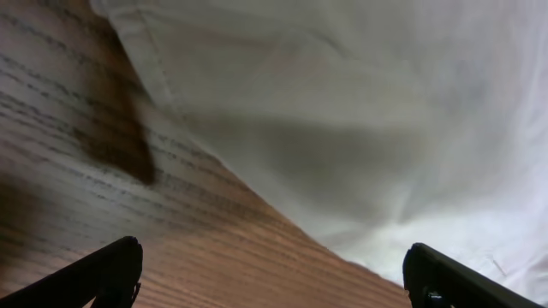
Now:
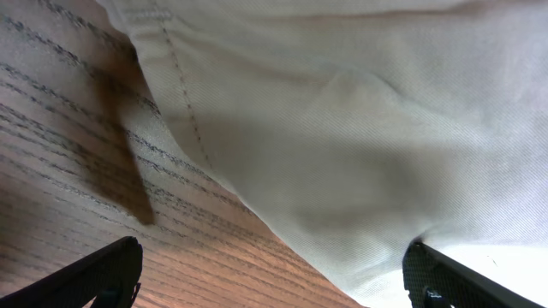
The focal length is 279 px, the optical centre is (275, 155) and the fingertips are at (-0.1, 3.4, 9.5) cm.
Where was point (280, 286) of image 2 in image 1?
[272, 258]
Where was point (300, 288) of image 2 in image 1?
[292, 260]
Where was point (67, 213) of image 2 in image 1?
[67, 194]
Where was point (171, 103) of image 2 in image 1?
[150, 70]
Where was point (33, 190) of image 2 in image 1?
[35, 173]
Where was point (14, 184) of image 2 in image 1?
[17, 168]
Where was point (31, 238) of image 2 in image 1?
[35, 220]
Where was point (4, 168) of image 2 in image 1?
[7, 153]
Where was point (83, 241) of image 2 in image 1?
[85, 222]
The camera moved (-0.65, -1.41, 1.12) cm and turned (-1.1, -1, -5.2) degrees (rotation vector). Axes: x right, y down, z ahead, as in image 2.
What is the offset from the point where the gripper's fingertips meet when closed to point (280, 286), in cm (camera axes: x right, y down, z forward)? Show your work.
Match in image 1: (272, 258)
Lens distortion: small
Corrected for the turn = (272, 258) rotated by (1.1, 1, 5.2) degrees = (268, 251)
Parallax in y = 251 − 286 = -35 px
Pixels from centre = 251 − 155 = 96 px
Depth = (focal length × move down − pixels from centre × move ahead) / parallax = (279 × (-1.41) − 96 × 1.12) / (-35) = (-393.39 − 107.52) / (-35) = -500.91 / (-35) = 14.3 cm
Right of the camera = (x − centre x) × depth / focal length = (280 − 275) × 14.3 / 279 = 0.3 cm
Down from the camera = (y − centre y) × depth / focal length = (286 − 155) × 14.3 / 279 = 6.7 cm
Offset = (right, down, depth) − fingertips = (0.3, 6.7, 14.3) − (-0.1, 3.4, 9.5) = (0.4, 3.3, 4.8) cm
Between the fingers? no
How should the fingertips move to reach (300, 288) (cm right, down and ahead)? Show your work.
Match in image 1: (292, 260)
Lens distortion: small
Corrected for the turn = (292, 260) rotated by (1.1, 1, 5.2) degrees = (287, 255)
Parallax in y = 255 − 288 = -33 px
Pixels from centre = 255 − 155 = 100 px
Depth = (focal length × move down − pixels from centre × move ahead) / parallax = (279 × (-1.41) − 100 × 1.12) / (-33) = (-393.39 − 112) / (-33) = -505.39 / (-33) = 15.3 cm
Right of the camera = (x − centre x) × depth / focal length = (300 − 275) × 15.3 / 279 = 1.4 cm
Down from the camera = (y − centre y) × depth / focal length = (288 − 155) × 15.3 / 279 = 7.3 cm
Offset = (right, down, depth) − fingertips = (1.4, 7.3, 15.3) − (-0.1, 3.4, 9.5) = (1.5, 3.9, 5.8) cm
Between the fingers? no
